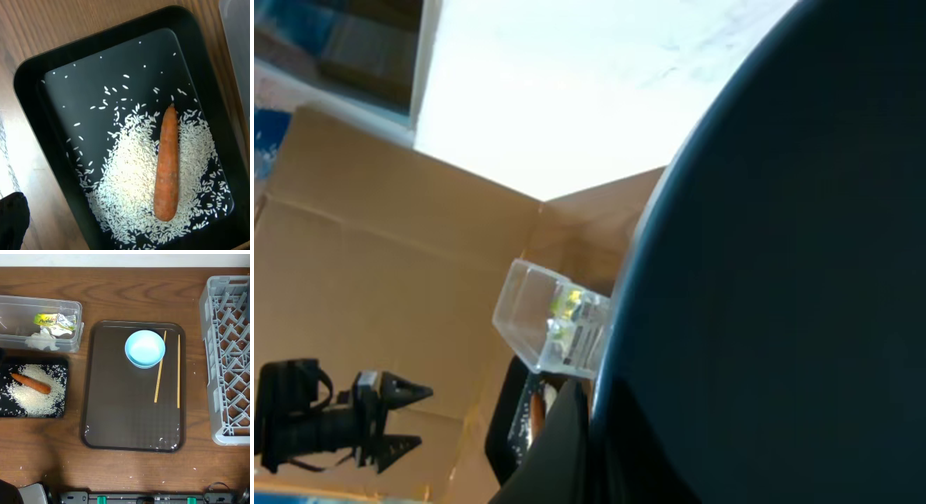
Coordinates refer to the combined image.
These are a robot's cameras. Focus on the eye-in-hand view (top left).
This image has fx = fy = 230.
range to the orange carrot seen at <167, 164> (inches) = 10
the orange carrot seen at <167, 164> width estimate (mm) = 24
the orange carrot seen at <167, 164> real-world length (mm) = 127
